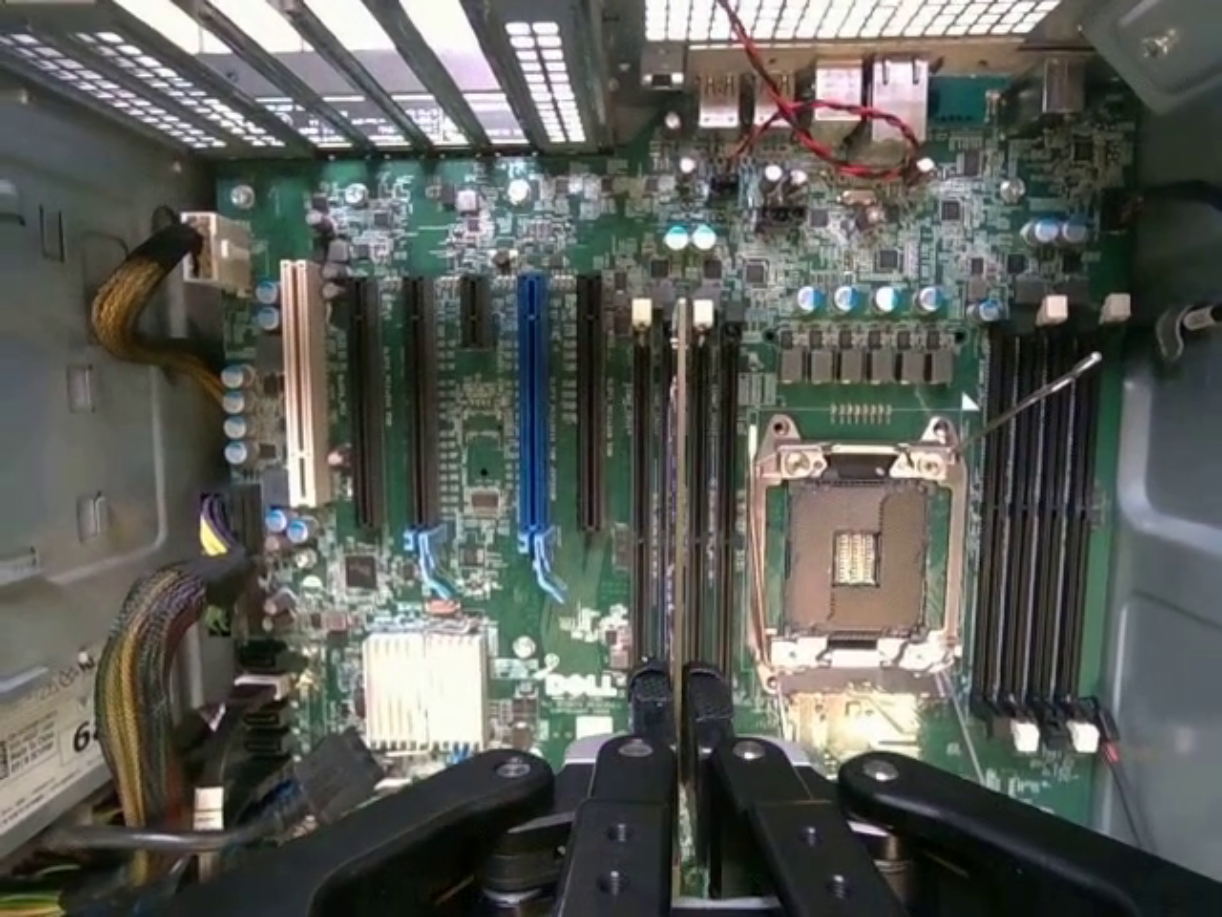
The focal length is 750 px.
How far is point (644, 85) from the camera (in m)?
0.235
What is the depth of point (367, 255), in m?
0.268
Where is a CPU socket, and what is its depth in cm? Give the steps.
Pixel: (852, 556)
Endpoints: (858, 442), (858, 669)
Span in pixels = 669 - 442 = 227 px
True span ≈ 8.2 cm
Distance from the camera = focal length * true span / span in pixels = 750 * 8.2 / 227 = 27.1 cm
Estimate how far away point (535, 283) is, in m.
0.258
